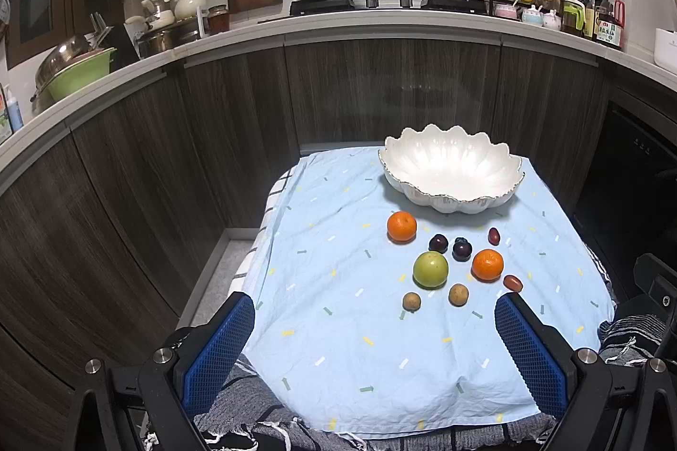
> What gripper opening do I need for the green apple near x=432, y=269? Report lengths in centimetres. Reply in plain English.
Side to side, the width of the green apple near x=432, y=269 is about 4.6 centimeters.
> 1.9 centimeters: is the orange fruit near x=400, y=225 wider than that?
Yes.
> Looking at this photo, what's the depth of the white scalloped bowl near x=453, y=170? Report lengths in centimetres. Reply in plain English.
The white scalloped bowl near x=453, y=170 sits 61.9 centimeters from the camera.
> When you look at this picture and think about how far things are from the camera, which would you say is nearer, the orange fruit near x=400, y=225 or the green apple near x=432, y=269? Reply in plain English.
Comparing how far the orange fruit near x=400, y=225 and the green apple near x=432, y=269 are from the camera, the nearer is the green apple.
